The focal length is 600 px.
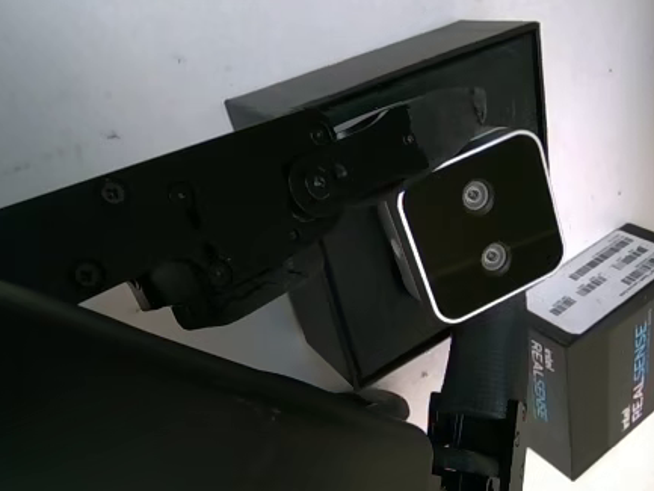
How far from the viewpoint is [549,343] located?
24.5cm

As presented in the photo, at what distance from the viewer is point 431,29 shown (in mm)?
197

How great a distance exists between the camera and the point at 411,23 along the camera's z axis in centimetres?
19.3

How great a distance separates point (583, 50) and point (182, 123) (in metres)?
0.162

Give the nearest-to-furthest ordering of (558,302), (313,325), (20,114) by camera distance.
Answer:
(20,114) < (313,325) < (558,302)

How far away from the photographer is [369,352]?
0.182 meters

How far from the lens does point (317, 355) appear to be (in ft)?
0.721

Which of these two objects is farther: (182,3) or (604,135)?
(604,135)

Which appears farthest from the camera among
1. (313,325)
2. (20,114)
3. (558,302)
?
(558,302)

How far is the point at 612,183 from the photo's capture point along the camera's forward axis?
10.72 inches

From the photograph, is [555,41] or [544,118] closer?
[544,118]

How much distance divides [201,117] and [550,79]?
138 millimetres

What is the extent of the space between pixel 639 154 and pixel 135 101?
0.754ft

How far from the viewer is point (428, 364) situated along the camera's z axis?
255 millimetres

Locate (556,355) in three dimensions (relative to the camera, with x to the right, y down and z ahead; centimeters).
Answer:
(9.8, 4.7, 24.3)

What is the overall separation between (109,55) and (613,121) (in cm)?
20.8

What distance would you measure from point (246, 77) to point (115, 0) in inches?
1.48

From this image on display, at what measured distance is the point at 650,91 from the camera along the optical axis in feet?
0.860

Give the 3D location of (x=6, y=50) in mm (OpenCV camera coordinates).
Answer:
(-73, -45, 147)

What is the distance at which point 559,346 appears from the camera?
0.784 ft

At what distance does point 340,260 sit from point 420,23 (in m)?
0.086

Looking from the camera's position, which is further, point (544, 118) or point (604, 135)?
point (604, 135)

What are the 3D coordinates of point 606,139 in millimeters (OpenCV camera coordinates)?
(126, -48, 259)
